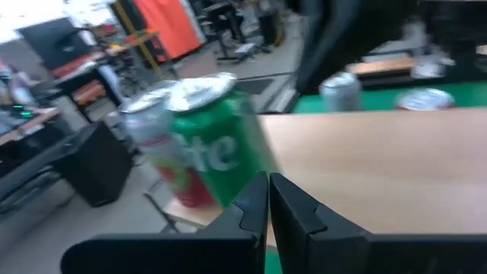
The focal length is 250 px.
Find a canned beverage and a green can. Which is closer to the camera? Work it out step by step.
Canned beverage: at (148, 119), depth ≈ 20.3 cm
Green can: at (217, 129), depth ≈ 16.8 cm
Depths: 16.8 < 20.3
Closer: green can
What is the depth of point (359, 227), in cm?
6.1
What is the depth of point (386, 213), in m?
0.186
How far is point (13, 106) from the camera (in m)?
2.304
